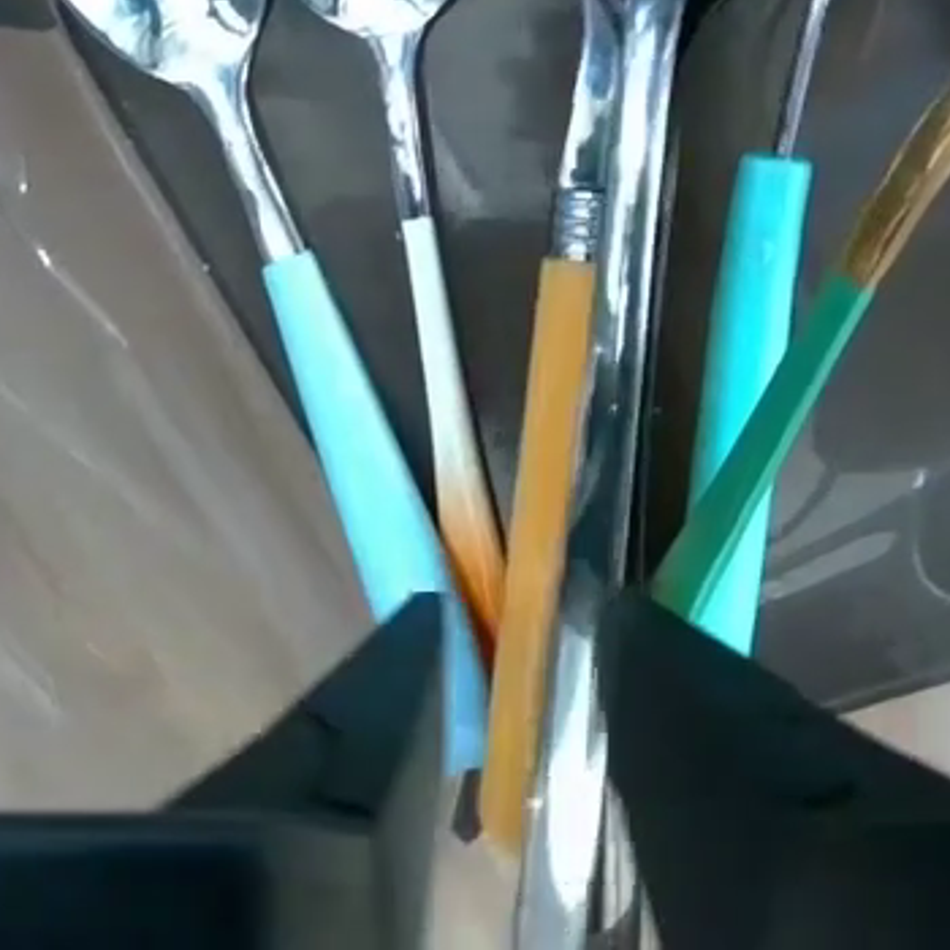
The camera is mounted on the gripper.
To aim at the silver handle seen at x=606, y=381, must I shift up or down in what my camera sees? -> Up in the wrist-cam view.
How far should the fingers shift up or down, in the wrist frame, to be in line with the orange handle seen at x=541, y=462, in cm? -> 1.7 centimeters up in the wrist view.
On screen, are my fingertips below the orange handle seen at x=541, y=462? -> Yes.
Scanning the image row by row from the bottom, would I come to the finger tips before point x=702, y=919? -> No.
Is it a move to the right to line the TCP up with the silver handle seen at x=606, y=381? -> Yes.
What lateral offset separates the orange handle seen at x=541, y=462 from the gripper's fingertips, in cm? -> Roughly 0.3 centimeters right for the orange handle seen at x=541, y=462.
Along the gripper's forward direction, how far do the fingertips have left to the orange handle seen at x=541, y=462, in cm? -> 1.2 centimeters in the pointing direction.
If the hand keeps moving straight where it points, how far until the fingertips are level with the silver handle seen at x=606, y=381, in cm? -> Roughly 1.3 centimeters.
